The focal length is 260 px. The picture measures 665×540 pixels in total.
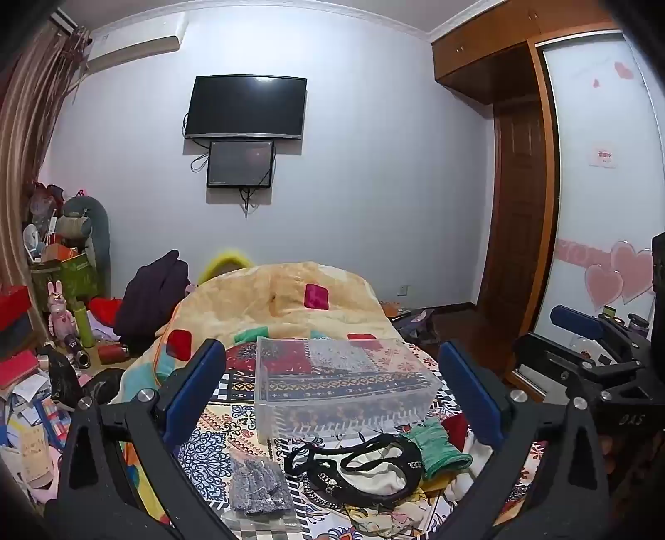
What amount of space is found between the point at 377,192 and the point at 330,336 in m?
1.29

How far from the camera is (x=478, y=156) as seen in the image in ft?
6.26

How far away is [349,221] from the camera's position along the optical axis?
1720 millimetres

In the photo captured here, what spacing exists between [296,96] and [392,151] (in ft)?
2.55

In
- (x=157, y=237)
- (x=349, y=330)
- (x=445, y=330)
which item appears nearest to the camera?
(x=349, y=330)

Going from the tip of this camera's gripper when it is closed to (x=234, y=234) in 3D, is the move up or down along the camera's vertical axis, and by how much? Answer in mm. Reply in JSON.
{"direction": "up", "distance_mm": 248}

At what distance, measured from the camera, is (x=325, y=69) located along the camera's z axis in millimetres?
1384

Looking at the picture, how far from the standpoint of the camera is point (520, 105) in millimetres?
1422

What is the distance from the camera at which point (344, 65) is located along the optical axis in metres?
1.41

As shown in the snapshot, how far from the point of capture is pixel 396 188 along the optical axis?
5.761 ft

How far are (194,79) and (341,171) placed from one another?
1.24 meters

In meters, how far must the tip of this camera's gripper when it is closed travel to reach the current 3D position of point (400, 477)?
0.19

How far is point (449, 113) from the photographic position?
1.73 metres

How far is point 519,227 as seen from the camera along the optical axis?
5.533 ft

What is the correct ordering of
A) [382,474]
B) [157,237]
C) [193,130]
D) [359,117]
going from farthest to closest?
[359,117], [157,237], [193,130], [382,474]

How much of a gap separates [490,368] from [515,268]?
889mm

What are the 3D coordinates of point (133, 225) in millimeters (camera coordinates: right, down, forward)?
(-1316, -280, 1285)

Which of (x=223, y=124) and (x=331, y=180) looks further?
(x=331, y=180)

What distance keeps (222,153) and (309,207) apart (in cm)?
65.4

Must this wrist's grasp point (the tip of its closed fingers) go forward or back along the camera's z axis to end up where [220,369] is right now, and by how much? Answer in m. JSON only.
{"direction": "back", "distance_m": 0.028}

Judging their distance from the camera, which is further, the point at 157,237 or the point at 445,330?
the point at 445,330

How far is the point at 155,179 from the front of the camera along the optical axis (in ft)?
4.16

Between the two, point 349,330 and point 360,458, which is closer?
point 360,458

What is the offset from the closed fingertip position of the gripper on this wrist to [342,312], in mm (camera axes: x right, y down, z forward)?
(29, 111, 702)

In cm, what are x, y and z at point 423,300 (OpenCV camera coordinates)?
(77.0, 27.2, 208.8)

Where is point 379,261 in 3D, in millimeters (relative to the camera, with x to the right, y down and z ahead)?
(338, -54, 1863)

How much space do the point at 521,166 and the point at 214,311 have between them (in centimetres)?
234.8
